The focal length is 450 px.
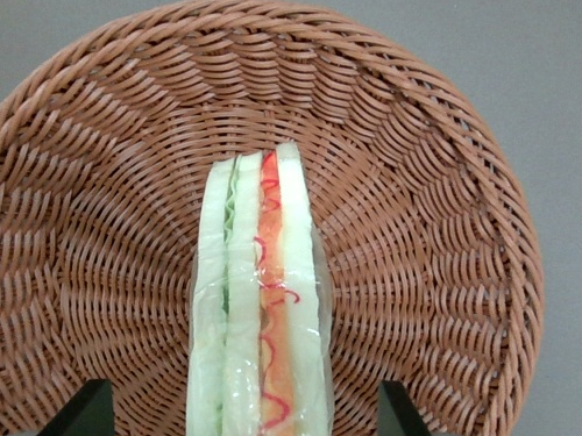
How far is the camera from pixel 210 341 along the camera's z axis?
0.16 metres

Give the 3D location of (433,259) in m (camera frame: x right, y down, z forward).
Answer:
(0.080, 0.024, 0.254)

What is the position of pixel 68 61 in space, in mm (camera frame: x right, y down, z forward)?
(-102, -72, 207)

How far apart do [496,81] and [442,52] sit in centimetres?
3.5

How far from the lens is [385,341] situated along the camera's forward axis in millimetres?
252

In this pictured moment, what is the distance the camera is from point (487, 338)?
0.22m

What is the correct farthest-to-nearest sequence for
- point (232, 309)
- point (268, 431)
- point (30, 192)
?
point (30, 192)
point (232, 309)
point (268, 431)

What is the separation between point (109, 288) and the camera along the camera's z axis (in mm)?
257

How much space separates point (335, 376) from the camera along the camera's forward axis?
10.09 inches

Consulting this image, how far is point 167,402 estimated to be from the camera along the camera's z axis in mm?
260

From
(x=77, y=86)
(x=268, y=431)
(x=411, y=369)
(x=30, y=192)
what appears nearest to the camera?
(x=268, y=431)

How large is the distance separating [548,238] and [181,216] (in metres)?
0.21

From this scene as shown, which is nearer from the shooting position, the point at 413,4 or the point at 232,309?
the point at 232,309

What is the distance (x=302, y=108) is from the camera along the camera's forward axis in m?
0.25

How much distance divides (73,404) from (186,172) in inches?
5.75

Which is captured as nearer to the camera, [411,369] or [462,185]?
[462,185]

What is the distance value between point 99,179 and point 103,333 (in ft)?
0.29

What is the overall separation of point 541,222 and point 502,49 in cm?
10.2

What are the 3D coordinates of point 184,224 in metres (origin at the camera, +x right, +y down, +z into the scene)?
(-0.060, 0.004, 0.253)

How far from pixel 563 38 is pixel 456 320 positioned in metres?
0.17

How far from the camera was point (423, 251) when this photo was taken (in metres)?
0.25

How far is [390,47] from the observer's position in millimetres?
204

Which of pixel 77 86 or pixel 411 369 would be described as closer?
pixel 77 86
